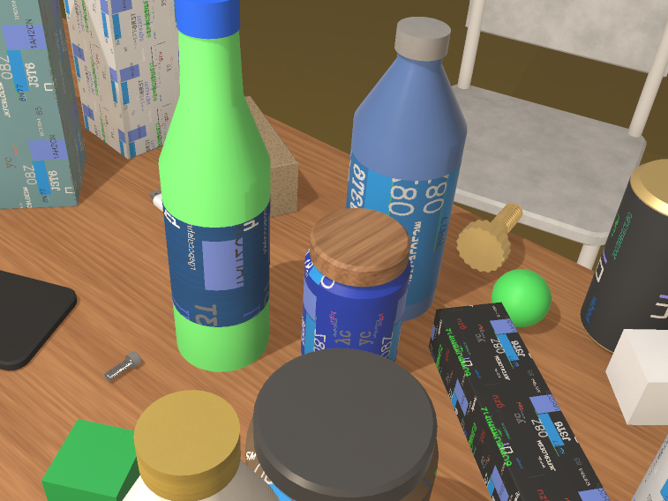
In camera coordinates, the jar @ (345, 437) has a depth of 29 centimetres.
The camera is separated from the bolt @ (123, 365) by 47 centimetres.
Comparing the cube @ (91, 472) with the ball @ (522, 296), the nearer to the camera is the cube.
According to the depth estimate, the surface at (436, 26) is 42 centimetres from the camera.
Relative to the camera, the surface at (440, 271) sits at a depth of 56 centimetres.
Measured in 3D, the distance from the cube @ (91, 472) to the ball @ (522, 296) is 28 centimetres.
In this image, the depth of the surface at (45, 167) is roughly 57 centimetres.
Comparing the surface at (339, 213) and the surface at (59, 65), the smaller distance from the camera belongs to the surface at (339, 213).
